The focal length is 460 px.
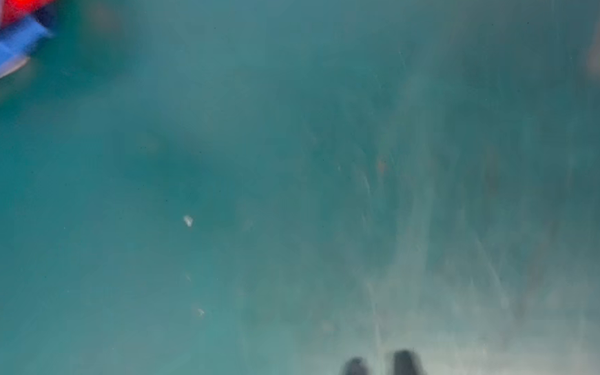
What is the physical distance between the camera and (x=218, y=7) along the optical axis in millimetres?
371

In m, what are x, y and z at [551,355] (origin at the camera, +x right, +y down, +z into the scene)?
(0.125, 0.077, 0.225)

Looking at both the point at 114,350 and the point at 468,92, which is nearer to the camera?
the point at 468,92

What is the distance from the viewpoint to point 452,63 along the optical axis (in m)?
0.257

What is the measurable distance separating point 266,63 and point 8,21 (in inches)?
11.73

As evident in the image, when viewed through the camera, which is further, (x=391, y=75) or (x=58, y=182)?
(x=58, y=182)

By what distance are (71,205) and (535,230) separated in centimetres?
39.8

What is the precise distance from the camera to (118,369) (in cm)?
40.9

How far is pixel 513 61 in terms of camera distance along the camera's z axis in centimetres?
23.8

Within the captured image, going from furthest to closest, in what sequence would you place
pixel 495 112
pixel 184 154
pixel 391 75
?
pixel 184 154 > pixel 391 75 > pixel 495 112

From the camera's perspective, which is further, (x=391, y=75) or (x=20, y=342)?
(x=20, y=342)

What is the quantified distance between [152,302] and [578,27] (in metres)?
0.347

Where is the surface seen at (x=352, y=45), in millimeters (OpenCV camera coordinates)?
(36, -90, 298)

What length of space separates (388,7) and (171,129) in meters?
0.203

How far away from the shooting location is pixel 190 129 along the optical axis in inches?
14.96

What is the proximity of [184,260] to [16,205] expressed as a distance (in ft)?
0.786

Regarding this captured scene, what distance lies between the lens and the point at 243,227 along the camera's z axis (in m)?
0.343

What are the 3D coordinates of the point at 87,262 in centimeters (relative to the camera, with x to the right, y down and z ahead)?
(-17.6, 5.5, 44.2)

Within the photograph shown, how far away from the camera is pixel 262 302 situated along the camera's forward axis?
33.0 centimetres

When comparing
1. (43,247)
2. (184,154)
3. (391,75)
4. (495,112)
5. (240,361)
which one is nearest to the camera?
(495,112)

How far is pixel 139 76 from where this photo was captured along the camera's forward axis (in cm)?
42.1

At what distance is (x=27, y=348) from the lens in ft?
1.585

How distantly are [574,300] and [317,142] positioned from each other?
0.173 m
